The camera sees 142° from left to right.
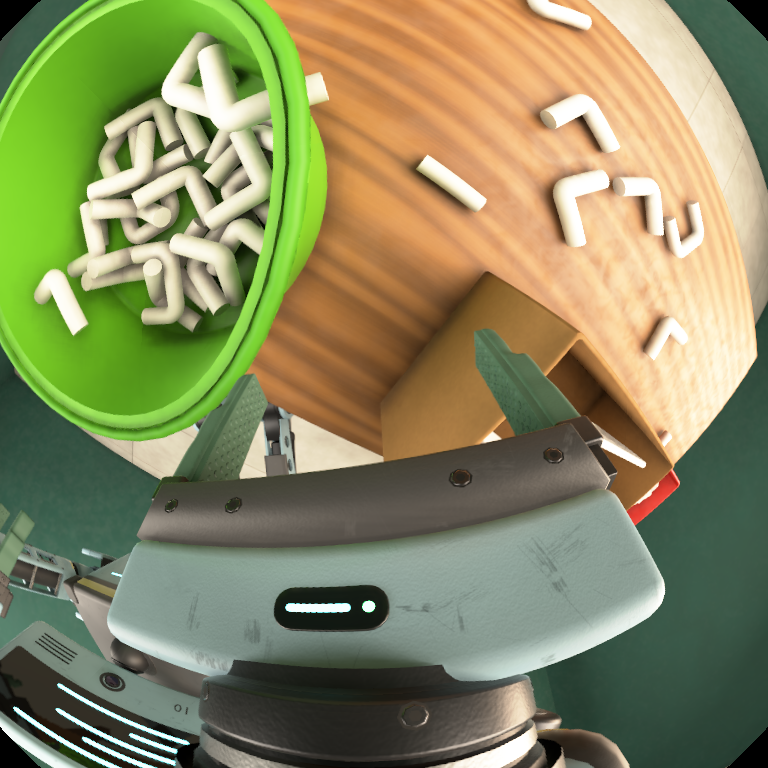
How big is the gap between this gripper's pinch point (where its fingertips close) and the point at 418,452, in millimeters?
191

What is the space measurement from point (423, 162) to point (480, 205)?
85mm

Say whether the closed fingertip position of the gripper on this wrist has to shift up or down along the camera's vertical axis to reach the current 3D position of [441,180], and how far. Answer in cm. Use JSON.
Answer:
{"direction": "up", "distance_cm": 23.0}

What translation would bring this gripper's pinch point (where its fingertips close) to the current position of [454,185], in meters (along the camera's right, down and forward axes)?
(0.092, -0.225, 0.154)

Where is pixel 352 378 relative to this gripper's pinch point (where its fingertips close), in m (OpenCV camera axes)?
(-0.038, -0.001, 0.313)

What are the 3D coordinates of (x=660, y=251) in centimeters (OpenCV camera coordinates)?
(48.4, -23.2, 35.4)

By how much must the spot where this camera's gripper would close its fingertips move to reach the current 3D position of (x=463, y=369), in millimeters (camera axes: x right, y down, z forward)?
(94, -8, 169)

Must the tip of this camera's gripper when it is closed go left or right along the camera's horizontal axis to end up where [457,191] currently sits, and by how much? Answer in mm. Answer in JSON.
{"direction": "right", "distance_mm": 97}

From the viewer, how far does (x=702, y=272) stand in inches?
14.33

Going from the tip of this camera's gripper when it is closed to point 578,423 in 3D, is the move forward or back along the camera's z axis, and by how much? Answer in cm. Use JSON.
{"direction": "back", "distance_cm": 7.5}

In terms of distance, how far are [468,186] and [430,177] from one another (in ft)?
0.153

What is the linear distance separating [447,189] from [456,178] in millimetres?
18

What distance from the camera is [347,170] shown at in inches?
12.28

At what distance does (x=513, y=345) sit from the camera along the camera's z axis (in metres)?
0.264

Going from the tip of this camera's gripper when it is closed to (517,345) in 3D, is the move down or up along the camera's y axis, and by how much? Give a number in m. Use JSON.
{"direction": "up", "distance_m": 0.027}

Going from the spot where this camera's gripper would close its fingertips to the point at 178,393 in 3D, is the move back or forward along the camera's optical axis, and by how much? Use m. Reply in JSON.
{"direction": "forward", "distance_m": 0.086}

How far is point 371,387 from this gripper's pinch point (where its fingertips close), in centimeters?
32.3

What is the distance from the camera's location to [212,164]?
0.841 ft

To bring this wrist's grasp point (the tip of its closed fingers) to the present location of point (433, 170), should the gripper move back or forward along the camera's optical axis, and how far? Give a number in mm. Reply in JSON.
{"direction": "forward", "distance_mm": 144}

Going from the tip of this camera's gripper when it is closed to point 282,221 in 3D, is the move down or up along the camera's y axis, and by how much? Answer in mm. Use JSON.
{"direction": "up", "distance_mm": 84}
